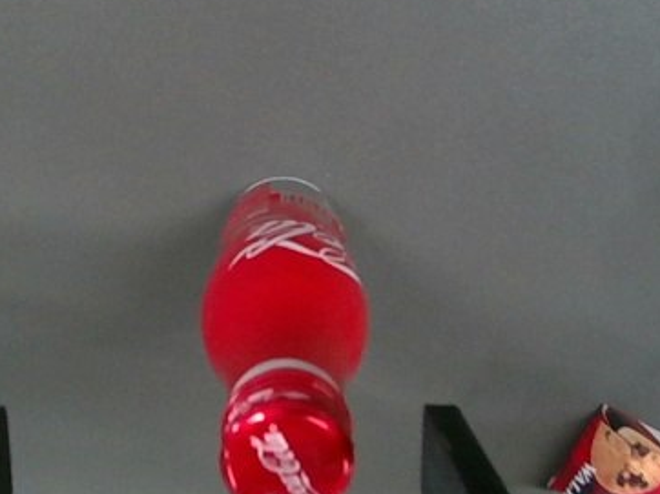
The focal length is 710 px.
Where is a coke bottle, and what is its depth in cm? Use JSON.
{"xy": [287, 323], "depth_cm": 18.7}
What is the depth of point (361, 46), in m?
0.309
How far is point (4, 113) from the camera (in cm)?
31.5
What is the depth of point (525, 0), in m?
0.305
